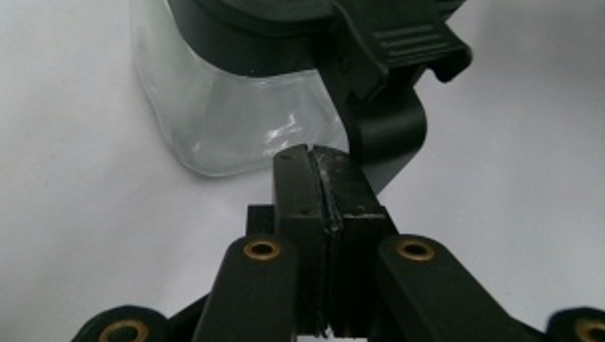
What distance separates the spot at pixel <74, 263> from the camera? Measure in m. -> 0.130 m
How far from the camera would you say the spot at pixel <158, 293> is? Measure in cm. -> 13.5 cm
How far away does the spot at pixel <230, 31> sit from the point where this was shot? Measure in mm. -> 84 mm
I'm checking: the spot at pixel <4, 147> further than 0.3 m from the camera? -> no
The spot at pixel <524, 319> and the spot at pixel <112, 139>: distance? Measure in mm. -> 171 mm
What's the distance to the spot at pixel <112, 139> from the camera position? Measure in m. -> 0.149 m
